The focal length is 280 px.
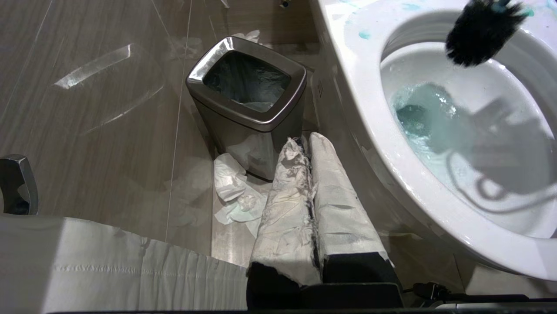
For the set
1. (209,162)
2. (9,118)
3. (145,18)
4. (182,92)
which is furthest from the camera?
(209,162)

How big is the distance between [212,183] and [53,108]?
54.9 centimetres

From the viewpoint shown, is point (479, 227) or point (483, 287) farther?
point (483, 287)

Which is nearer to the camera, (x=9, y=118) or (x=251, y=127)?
(x=9, y=118)

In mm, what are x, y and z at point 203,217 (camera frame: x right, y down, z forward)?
(-182, 138, 664)

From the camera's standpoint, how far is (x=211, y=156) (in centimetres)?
79.8

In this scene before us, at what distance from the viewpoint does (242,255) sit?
27.68 inches

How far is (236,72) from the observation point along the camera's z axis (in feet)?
2.204

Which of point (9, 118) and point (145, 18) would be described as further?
point (145, 18)

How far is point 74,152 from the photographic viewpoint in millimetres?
256

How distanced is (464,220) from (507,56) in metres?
0.355

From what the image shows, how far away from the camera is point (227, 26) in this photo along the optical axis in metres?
0.981

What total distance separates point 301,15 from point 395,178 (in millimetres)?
773

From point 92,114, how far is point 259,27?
2.682ft

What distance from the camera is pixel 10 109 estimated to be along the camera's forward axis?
7.81 inches

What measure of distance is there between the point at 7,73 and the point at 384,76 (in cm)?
50.0

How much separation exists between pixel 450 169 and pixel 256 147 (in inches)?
15.32

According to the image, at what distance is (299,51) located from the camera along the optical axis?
1042 millimetres

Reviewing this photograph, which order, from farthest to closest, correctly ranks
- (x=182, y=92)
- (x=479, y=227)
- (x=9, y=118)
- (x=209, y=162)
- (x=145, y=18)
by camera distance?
(x=209, y=162), (x=182, y=92), (x=145, y=18), (x=479, y=227), (x=9, y=118)

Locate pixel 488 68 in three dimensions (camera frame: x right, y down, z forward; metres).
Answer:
(0.382, -0.167, 0.522)

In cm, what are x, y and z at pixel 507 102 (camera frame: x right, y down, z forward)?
(40.9, -10.1, 51.1)

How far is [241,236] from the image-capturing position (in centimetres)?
71.5

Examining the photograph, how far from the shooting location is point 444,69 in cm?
55.0
